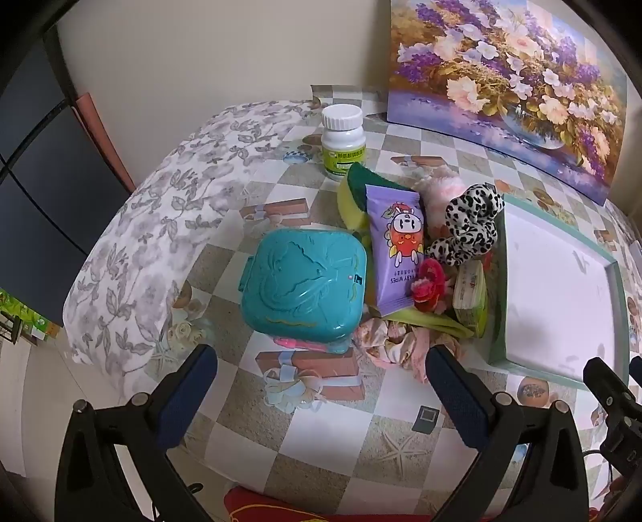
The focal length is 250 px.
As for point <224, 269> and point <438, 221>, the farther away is point <224, 269>.
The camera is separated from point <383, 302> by 19 cm.
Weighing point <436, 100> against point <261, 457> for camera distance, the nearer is point <261, 457>.
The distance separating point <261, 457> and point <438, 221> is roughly 27 cm.
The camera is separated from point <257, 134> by 44 cm.
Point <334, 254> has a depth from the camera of 17 cm.
